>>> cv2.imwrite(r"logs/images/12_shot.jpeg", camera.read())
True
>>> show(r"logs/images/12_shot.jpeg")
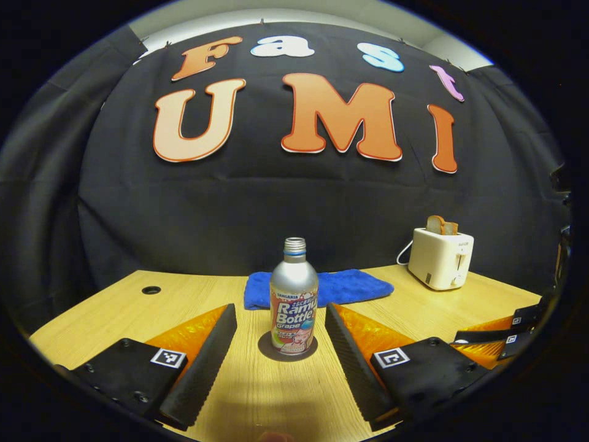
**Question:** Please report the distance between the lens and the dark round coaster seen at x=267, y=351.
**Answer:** 0.219 meters

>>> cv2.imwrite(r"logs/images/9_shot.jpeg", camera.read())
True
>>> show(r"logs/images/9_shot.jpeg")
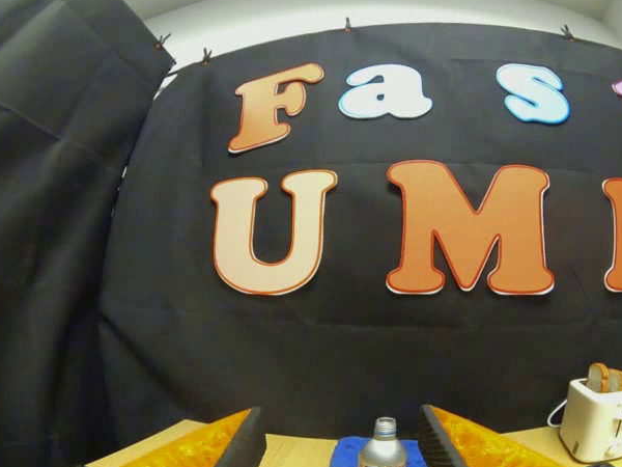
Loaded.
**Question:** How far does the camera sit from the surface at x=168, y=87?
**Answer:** 1.103 meters

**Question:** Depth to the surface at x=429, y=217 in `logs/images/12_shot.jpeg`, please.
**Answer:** 0.511 meters

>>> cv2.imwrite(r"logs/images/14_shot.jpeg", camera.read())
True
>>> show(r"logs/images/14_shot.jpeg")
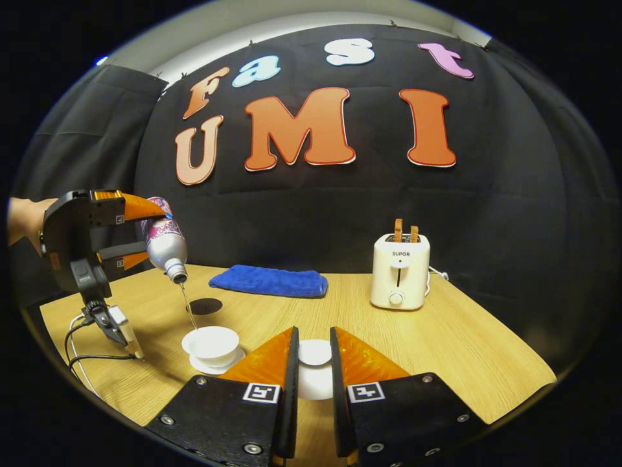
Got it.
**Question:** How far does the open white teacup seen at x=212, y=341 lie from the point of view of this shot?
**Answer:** 0.223 meters

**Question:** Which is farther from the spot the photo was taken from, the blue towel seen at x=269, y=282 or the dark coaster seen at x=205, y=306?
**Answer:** The blue towel

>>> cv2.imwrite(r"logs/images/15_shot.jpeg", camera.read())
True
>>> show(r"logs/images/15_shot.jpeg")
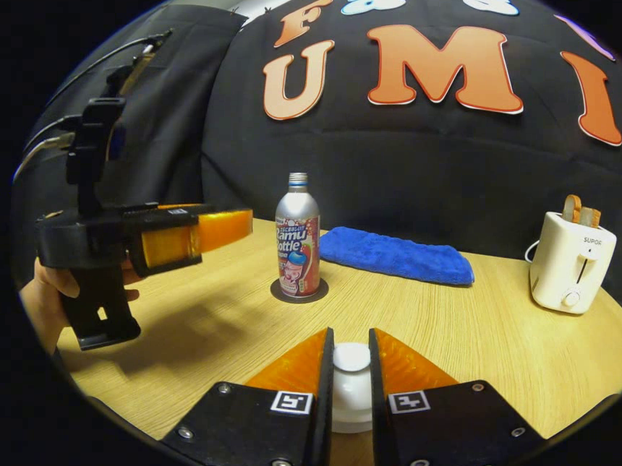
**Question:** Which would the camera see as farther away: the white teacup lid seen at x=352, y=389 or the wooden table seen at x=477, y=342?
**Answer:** The wooden table

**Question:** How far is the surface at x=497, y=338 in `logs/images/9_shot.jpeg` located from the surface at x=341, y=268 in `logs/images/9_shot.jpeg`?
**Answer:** 0.368 meters

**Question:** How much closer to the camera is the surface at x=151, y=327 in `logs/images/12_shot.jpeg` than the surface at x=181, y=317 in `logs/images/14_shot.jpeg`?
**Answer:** 0.139 meters

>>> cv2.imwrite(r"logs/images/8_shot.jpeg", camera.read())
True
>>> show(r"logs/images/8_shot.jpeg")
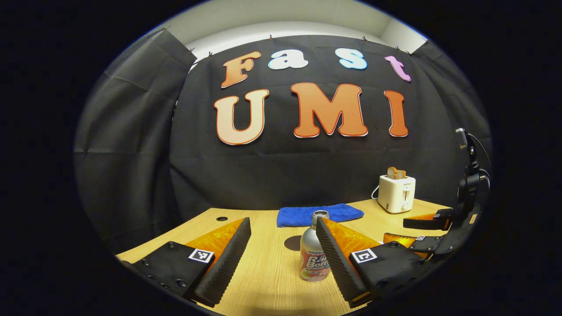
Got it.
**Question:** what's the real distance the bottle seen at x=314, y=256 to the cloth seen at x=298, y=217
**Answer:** 0.323 meters

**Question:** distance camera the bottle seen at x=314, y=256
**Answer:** 0.168 meters

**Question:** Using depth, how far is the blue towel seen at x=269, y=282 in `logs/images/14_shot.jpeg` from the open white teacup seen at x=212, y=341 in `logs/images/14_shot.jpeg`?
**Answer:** 0.353 meters

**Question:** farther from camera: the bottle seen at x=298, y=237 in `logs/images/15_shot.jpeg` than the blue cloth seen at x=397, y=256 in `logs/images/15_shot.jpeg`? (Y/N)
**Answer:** N

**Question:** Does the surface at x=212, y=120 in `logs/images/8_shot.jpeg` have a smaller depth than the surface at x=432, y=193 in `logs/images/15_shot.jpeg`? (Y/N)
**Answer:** N

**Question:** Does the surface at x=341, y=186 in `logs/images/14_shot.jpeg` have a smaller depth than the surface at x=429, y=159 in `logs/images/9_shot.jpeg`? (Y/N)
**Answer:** Y

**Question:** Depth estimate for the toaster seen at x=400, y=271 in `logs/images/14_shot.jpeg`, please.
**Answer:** 0.375 meters

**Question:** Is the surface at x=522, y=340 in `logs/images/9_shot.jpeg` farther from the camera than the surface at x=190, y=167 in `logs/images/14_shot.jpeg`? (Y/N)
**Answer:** N

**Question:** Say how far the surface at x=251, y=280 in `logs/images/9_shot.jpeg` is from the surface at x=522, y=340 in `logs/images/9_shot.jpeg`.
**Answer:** 0.605 meters

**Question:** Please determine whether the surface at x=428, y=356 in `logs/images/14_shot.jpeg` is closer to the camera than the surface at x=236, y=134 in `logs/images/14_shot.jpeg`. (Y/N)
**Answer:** Y

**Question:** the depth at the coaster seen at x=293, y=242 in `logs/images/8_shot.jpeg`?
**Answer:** 0.350 meters

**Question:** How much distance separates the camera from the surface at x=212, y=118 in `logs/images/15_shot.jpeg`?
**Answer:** 0.843 meters

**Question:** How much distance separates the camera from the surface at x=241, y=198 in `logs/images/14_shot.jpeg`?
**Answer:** 0.686 meters

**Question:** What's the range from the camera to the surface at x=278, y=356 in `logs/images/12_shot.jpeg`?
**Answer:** 0.208 meters

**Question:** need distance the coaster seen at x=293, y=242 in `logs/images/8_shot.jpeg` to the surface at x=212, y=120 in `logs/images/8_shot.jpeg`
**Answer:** 0.754 meters

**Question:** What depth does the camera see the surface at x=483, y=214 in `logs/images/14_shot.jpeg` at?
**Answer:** 0.448 meters

